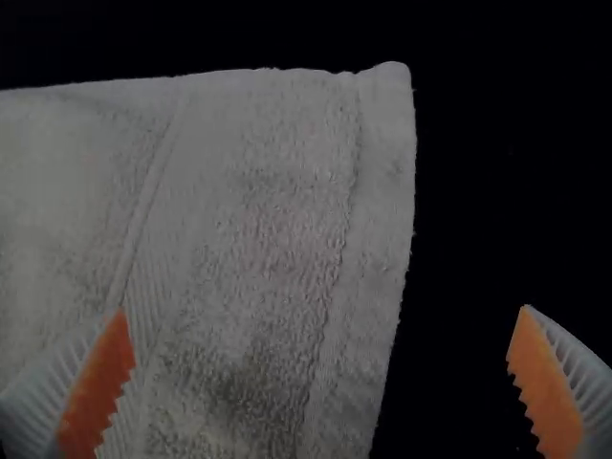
Operator: Pixel (107, 108) and pixel (309, 272): which of them is farther from the lens?
Robot: pixel (107, 108)
Operator: Give me the range from the camera to pixel (58, 147). Measure in cm.
Robot: about 18.6 centimeters
Operator: Quick one: depth of pixel (87, 298), in cm?
Robot: about 16.0 centimeters
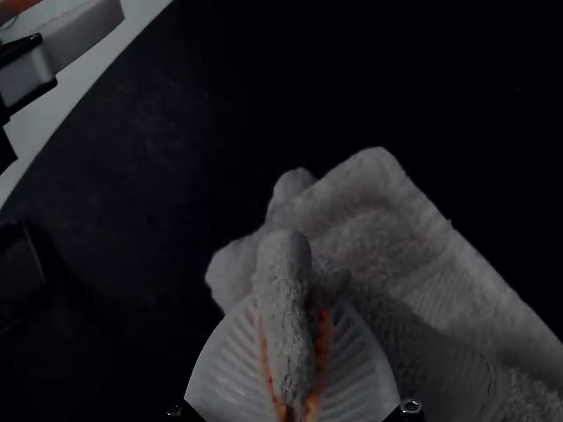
Operator: Pixel (179, 19) and pixel (116, 222): which of them is farther from the lens?
Robot: pixel (179, 19)
Operator: Give me the range from the camera to pixel (463, 297). Measure in cm.
Robot: about 18.4 centimeters
Operator: Quick one: depth of pixel (521, 406), in cm?
Robot: about 13.6 centimeters
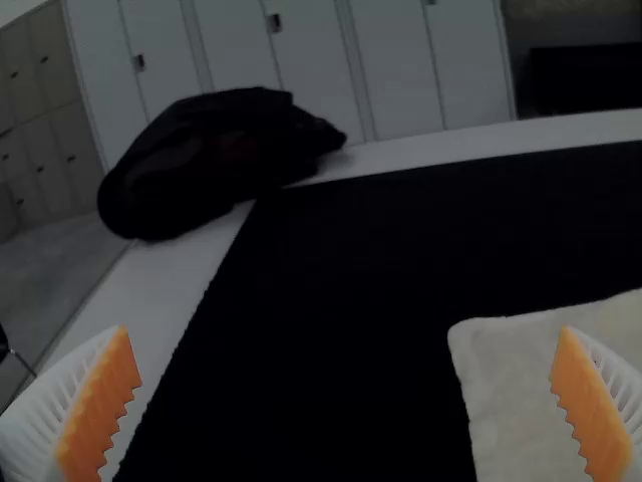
Operator: Pixel (297, 183) and pixel (71, 217): which of them is farther from the lens?
Robot: pixel (71, 217)
Operator: Give me the range from the camera to pixel (81, 299). Measure in cm.
Robot: about 258.5 centimeters
Operator: Quick one: depth of pixel (337, 86), in cm?
Robot: about 335.5 centimeters
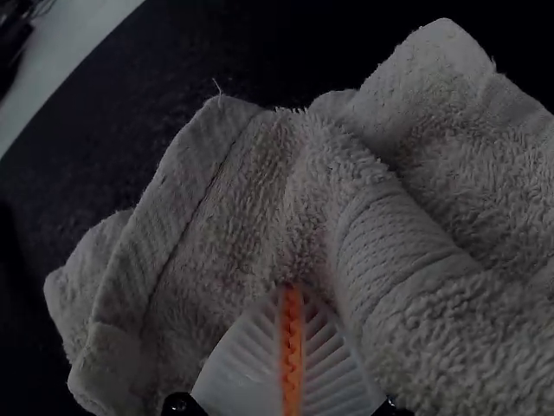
Operator: Pixel (59, 248) and pixel (37, 100): which of them is farther from the lens?
Robot: pixel (37, 100)
Operator: Give me the range from the camera to pixel (83, 176). Measure in cm.
Robot: about 23.1 centimeters
Operator: Quick one: depth of pixel (17, 330), in cm?
Robot: about 20.3 centimeters
